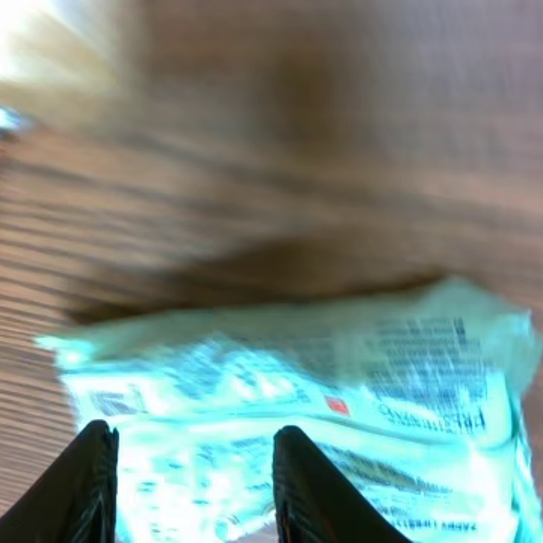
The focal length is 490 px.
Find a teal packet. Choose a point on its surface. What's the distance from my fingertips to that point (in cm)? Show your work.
Where the fingertips would meet: at (207, 449), depth ≈ 9.5 cm
Teal packet: at (395, 371), depth ≈ 10.5 cm
Forward = object depth − fingertip depth = 10.5 − 9.5 = 1.0 cm
Right of the fingertips ≈ 4.1 cm
Down from the fingertips ≈ -1.3 cm
Total distance = √(forward² + right² + down²) = √(1.0² + 4.1² + (-1.3)²) = 4.4 cm
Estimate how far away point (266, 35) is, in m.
0.109
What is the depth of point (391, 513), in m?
0.116
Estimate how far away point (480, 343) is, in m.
0.101
